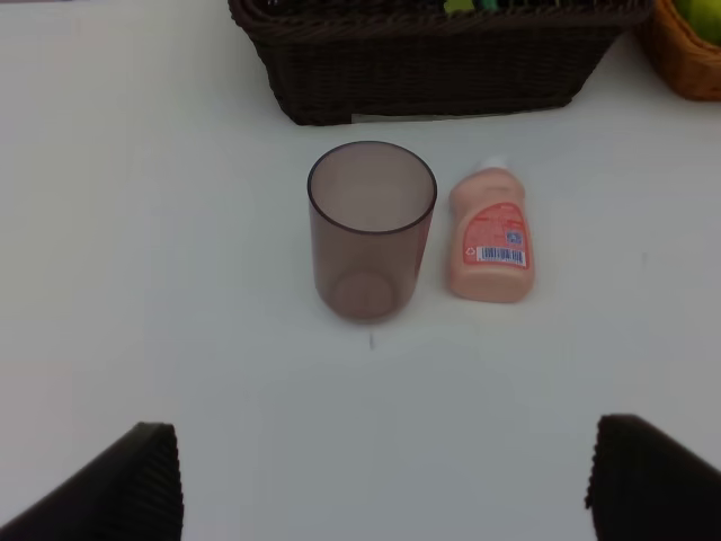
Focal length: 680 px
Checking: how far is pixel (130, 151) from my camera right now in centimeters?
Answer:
50.0
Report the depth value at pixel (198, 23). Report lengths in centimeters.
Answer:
59.5
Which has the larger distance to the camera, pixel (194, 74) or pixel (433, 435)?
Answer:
pixel (194, 74)
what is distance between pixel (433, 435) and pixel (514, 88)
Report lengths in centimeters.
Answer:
28.0
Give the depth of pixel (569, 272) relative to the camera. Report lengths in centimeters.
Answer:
45.6
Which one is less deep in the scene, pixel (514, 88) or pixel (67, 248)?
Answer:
pixel (67, 248)
